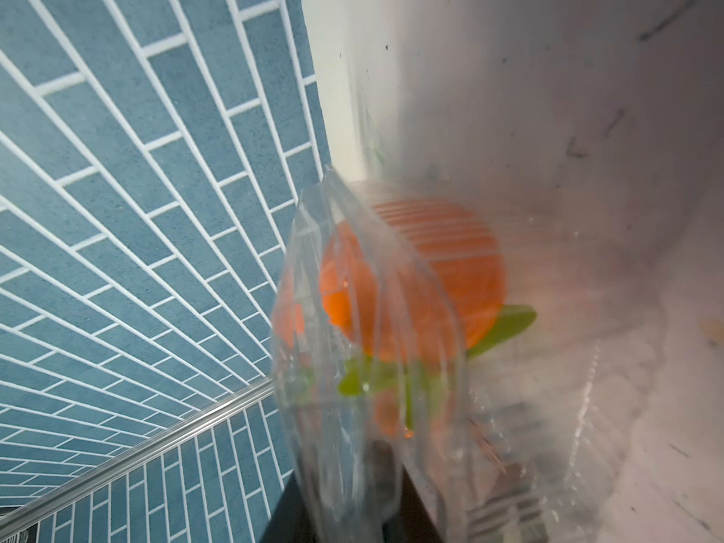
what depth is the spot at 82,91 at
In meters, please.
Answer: 0.229
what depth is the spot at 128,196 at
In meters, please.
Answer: 0.296
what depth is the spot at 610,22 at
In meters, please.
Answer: 0.076
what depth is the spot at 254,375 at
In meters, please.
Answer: 0.673
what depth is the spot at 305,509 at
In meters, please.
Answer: 0.069
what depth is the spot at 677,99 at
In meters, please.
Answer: 0.071
